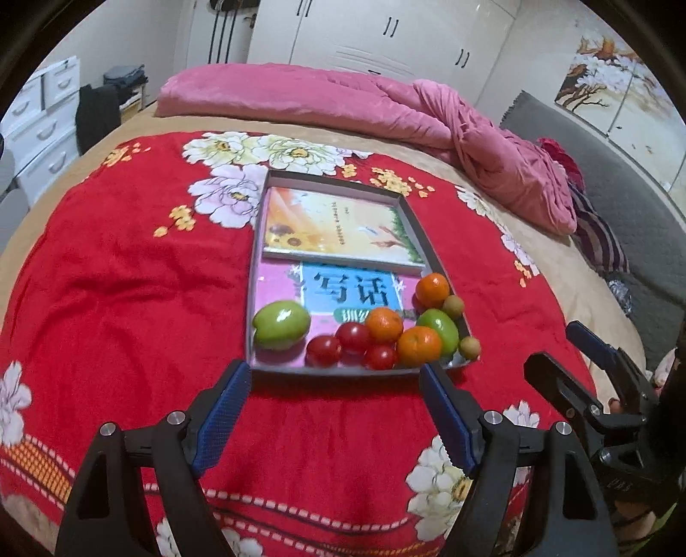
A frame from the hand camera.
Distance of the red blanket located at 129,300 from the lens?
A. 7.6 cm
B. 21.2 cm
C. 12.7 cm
B
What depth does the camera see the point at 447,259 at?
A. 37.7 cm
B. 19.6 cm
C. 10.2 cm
A
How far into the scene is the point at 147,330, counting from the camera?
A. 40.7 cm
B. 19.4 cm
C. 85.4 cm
B
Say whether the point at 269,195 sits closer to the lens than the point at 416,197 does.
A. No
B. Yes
B
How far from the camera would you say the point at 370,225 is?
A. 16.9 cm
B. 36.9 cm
B
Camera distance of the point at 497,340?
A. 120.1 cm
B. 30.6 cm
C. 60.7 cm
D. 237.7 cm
B
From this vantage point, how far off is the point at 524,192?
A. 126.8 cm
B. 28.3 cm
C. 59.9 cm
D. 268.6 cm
C
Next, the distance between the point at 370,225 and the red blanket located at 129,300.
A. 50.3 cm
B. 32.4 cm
B
